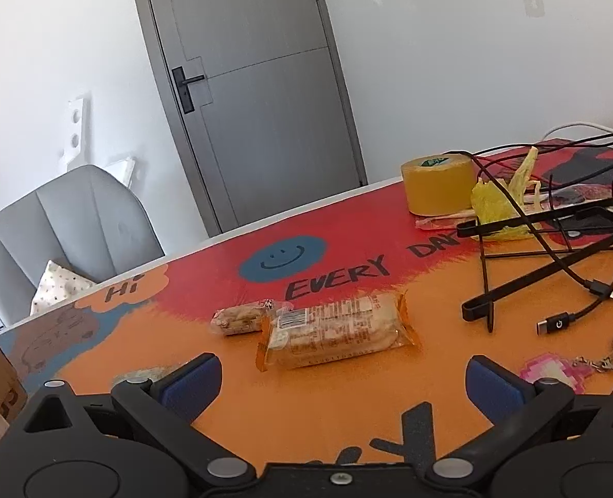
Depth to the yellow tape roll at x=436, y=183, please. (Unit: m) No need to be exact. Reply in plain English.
The z-distance from the camera to the yellow tape roll at x=436, y=183 is 0.36 m.
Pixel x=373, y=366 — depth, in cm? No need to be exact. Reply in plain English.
The depth of pixel x=373, y=366 is 22 cm.
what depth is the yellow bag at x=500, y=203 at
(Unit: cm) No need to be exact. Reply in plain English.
The yellow bag at x=500, y=203 lies at roughly 31 cm from the camera.
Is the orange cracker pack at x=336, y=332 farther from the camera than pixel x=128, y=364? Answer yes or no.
No
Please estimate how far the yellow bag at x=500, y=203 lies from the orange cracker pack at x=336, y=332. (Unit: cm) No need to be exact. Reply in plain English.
From the yellow bag at x=500, y=203 to the orange cracker pack at x=336, y=332 it is 19 cm.
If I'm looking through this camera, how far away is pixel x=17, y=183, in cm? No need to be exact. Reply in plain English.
From where the picture was taken, pixel x=17, y=183 is about 157 cm away.
